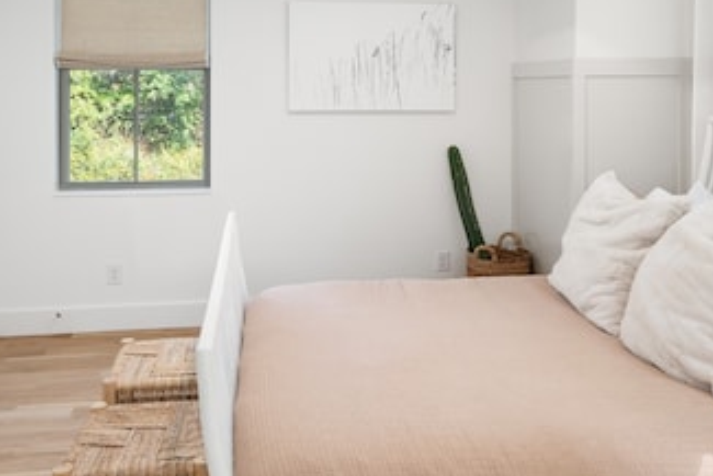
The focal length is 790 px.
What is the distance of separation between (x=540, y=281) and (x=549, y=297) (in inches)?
10.2

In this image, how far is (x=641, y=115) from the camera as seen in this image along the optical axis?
12.3 ft

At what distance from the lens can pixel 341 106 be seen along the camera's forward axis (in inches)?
178

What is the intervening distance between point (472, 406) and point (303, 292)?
1.21 metres

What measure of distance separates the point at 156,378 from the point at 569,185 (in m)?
2.24

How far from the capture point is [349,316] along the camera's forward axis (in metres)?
2.62

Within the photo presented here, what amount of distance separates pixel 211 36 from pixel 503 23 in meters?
1.71

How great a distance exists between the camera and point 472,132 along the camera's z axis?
4.67 metres

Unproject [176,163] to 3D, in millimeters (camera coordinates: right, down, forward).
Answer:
(-1039, -435, 4553)

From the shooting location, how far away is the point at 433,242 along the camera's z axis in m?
4.70

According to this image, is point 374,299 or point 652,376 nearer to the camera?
point 652,376

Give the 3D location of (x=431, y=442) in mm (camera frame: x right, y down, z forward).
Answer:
(154, 418, 1665)

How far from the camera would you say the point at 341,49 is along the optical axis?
4.48 metres

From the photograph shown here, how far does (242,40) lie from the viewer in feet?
14.5

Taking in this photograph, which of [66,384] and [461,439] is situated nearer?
[461,439]

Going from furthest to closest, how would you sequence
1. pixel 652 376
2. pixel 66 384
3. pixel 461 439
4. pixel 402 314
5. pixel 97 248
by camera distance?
pixel 97 248 → pixel 66 384 → pixel 402 314 → pixel 652 376 → pixel 461 439

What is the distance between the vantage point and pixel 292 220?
4570 mm

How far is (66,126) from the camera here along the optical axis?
4420mm

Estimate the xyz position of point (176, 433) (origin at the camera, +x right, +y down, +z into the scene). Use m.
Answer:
(-0.47, 0.51, 2.10)

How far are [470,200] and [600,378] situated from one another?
8.53 ft

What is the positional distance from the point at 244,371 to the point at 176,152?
2.63m

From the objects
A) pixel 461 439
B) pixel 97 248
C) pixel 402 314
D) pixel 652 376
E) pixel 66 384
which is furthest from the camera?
pixel 97 248

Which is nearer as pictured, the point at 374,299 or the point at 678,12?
the point at 374,299
